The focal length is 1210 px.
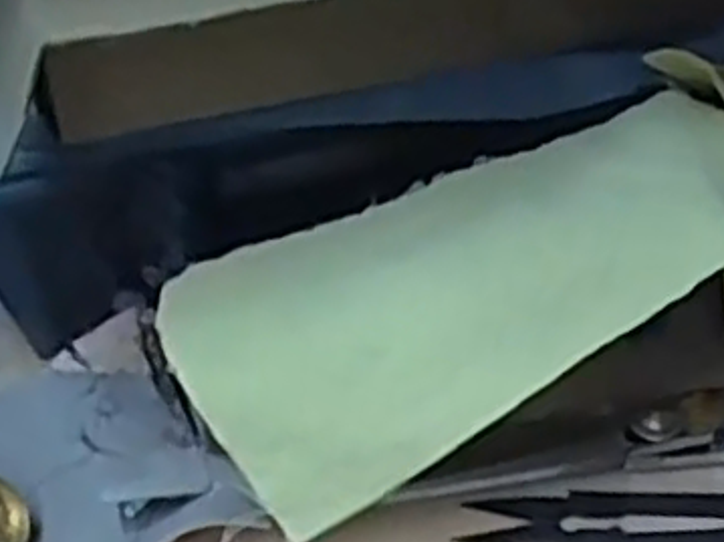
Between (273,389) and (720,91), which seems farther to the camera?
(720,91)

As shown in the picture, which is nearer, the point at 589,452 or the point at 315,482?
the point at 315,482

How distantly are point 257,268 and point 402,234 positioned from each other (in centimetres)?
4.6

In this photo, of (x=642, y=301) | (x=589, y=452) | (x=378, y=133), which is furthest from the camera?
(x=378, y=133)

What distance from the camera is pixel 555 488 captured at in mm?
383

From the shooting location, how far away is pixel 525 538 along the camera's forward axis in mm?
370

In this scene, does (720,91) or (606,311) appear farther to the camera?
(720,91)

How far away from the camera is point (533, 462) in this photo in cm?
38.8

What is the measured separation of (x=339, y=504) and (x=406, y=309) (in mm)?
60

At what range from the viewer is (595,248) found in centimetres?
35.3

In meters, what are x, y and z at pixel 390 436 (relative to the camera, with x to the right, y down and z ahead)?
(0.008, 0.047, 0.343)

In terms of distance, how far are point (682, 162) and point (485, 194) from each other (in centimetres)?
6.2

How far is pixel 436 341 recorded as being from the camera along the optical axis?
0.348 meters

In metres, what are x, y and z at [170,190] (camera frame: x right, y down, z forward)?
(-0.062, -0.026, 0.400)

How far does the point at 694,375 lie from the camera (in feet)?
1.349

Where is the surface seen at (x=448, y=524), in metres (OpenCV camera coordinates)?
(0.027, 0.080, 0.377)

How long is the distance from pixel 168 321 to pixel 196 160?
0.254 feet

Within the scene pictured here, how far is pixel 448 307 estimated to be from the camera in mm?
352

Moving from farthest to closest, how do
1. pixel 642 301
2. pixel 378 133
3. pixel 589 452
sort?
pixel 378 133 > pixel 589 452 > pixel 642 301

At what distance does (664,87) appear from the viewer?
41.5cm

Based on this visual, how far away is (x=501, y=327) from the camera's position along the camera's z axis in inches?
13.59

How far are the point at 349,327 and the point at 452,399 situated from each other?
0.127 ft

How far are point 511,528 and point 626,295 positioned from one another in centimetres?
8.6
